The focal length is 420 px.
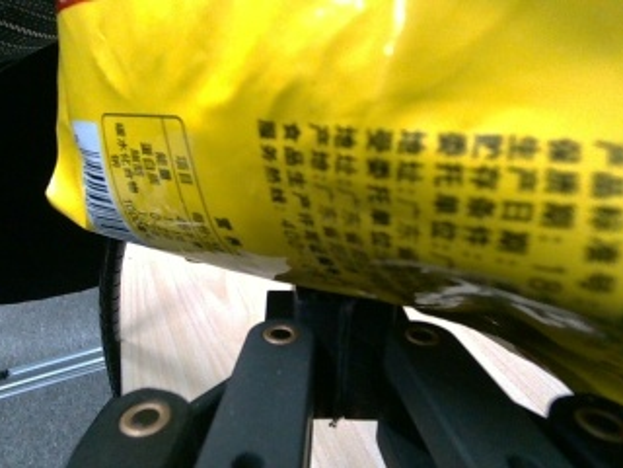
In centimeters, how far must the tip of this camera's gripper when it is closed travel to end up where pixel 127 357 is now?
18.4

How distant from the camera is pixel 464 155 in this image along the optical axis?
0.158 feet

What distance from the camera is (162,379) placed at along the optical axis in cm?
22.9

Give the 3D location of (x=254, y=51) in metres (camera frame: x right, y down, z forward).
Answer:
(-0.008, -0.027, 0.062)

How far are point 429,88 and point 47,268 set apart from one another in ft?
3.84

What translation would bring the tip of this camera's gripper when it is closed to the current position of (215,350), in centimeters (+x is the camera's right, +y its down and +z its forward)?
(-5.8, 6.2, 13.3)

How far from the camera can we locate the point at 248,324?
261 millimetres

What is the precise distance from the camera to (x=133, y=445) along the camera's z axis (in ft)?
0.16

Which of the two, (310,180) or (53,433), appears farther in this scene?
(53,433)

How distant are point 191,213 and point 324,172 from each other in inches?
1.11

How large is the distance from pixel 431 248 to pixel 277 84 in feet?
0.11

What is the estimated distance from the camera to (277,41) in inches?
2.37

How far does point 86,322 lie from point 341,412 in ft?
4.42

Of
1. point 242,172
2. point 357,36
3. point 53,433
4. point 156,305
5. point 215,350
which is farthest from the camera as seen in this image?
point 53,433

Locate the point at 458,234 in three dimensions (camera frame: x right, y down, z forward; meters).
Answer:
(0.020, 0.000, 0.060)

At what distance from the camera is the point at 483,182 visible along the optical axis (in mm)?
49

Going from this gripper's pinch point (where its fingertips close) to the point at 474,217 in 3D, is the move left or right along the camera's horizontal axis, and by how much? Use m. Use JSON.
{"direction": "right", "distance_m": 0.018}

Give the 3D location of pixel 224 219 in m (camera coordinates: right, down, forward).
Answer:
(-0.016, -0.003, 0.075)

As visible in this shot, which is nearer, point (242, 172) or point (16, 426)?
point (242, 172)

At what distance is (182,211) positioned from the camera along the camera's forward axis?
0.08 meters

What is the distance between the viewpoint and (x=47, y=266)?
1.00 meters

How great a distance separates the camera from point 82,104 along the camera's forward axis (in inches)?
2.98

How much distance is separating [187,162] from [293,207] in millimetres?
20

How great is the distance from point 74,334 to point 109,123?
1.32 m

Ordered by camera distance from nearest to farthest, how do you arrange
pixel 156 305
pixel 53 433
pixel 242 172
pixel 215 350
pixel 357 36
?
pixel 357 36 → pixel 242 172 → pixel 215 350 → pixel 156 305 → pixel 53 433

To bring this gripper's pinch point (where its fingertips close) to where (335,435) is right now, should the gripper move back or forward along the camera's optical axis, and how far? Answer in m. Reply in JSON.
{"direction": "forward", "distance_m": 0.085}

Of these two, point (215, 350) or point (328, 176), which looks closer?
point (328, 176)
